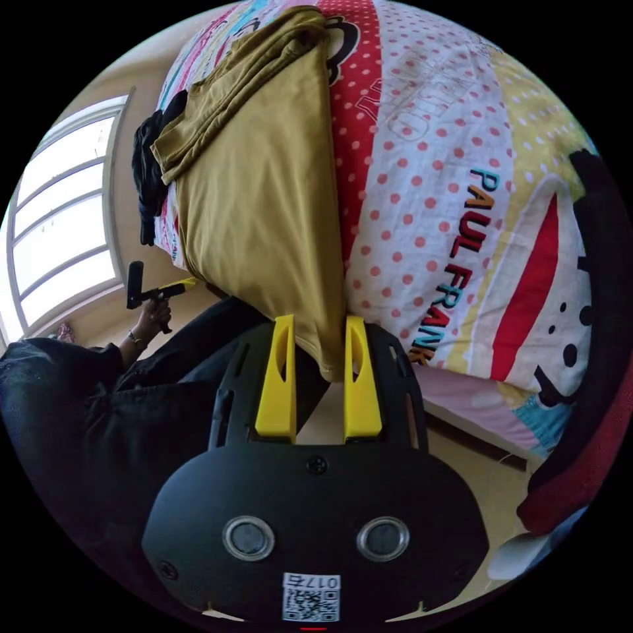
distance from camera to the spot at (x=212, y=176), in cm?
22.2 centimeters
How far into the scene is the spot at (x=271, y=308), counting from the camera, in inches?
9.4 inches
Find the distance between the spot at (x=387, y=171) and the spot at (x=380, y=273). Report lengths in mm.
88 millimeters
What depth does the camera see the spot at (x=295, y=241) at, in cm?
16.8 centimeters
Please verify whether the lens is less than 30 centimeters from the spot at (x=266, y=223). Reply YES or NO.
YES
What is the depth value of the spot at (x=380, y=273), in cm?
14.9 centimeters
